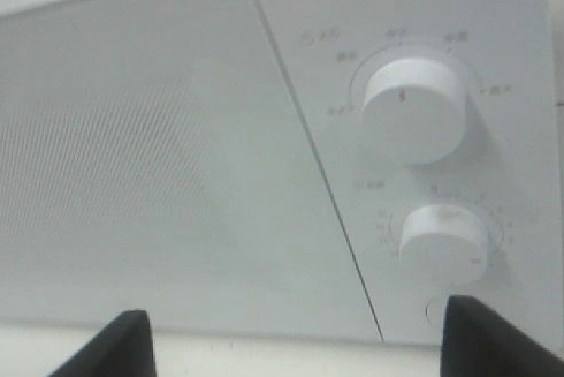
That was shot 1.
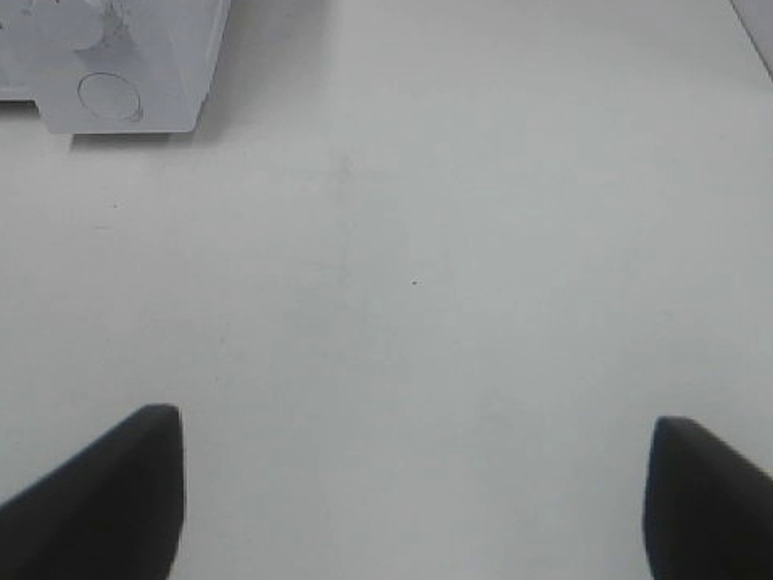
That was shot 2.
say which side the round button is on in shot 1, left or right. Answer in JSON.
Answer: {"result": "right"}
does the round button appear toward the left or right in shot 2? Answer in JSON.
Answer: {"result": "left"}
